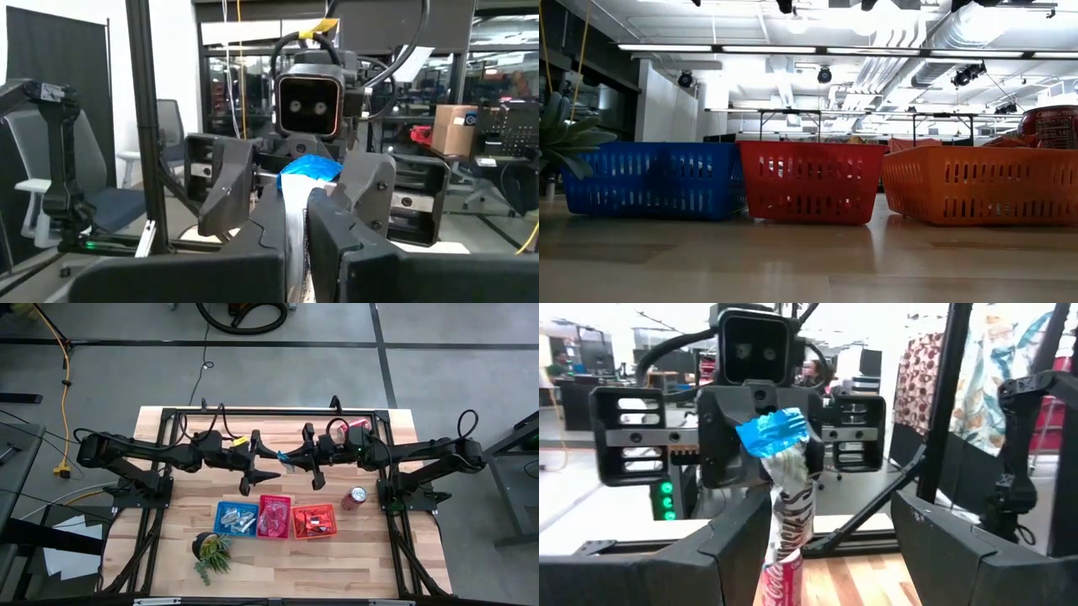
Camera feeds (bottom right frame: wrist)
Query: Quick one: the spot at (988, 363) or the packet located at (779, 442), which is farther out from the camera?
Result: The spot at (988, 363).
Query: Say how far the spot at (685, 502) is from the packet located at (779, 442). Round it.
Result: 2.0 metres.
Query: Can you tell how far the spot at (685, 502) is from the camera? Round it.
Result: 1.8 metres.
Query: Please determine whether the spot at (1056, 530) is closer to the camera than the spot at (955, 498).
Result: Yes.
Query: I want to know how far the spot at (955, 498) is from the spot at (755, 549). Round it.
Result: 3.0 metres.
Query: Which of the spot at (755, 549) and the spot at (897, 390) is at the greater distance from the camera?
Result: The spot at (897, 390).
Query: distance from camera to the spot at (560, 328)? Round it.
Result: 4.2 metres.
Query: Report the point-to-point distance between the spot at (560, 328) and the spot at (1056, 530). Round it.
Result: 6.4 metres.
